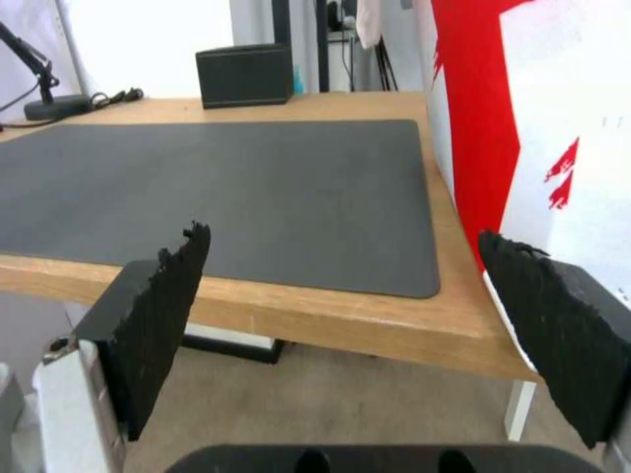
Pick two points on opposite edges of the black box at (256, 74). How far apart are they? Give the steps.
Real size ≈ 21.5 cm
Edge pixels: (199, 78), (292, 72)
Apparent size = sqrt((292 - 199)^2 + (78 - 72)^2) = 93 px
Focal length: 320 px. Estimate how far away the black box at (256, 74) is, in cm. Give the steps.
Distance = focal length * real size / apparent size = 320 * 21.5 / 93 = 74.0 cm
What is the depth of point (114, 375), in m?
0.072
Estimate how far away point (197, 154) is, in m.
0.496
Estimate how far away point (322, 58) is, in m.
1.439
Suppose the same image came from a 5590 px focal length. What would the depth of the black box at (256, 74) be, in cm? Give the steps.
Distance = focal length * real size / apparent size = 5590 * 21.5 / 93 = 1292.3 cm
